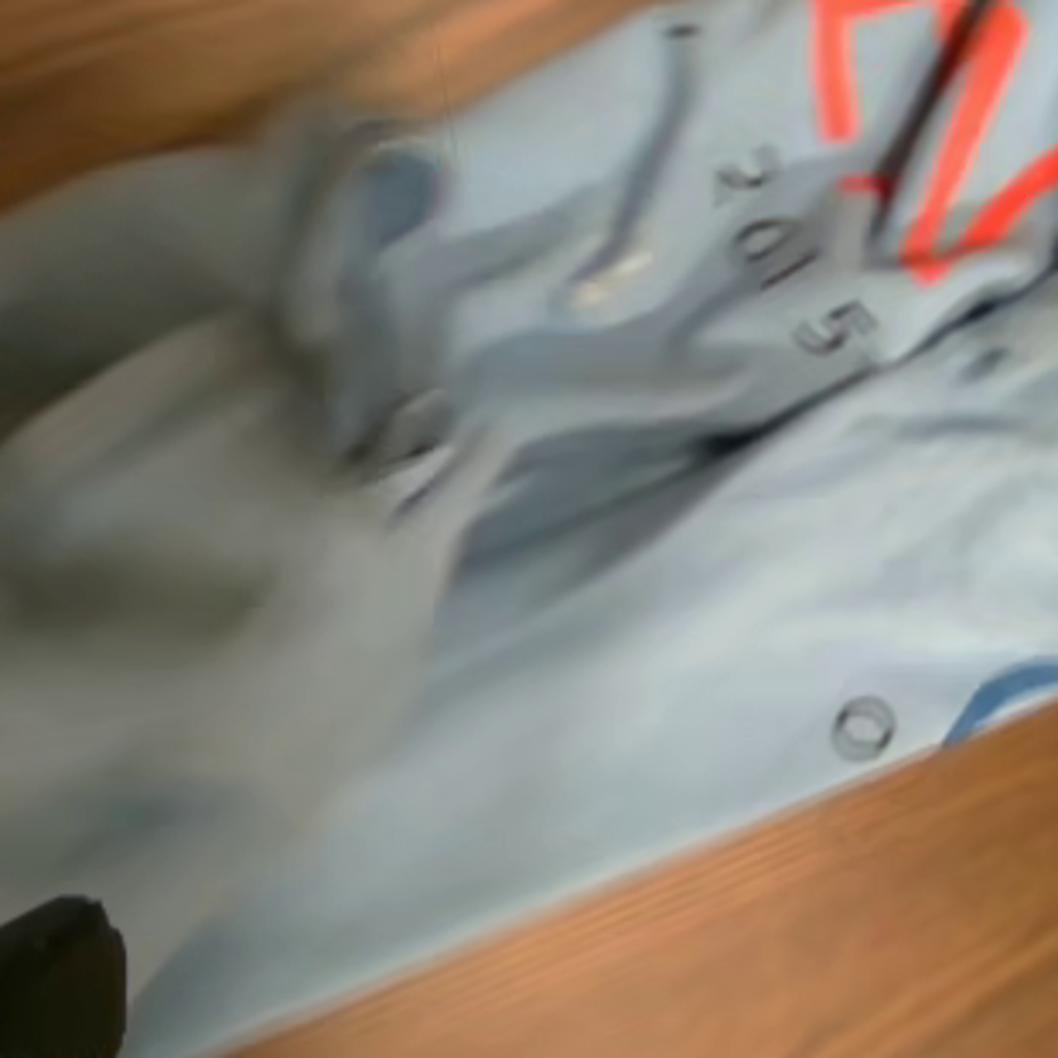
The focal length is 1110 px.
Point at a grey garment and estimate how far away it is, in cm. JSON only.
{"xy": [1042, 418], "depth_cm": 22.8}
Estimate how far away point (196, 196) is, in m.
0.202
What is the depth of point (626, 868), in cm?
27.7
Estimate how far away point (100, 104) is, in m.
0.193
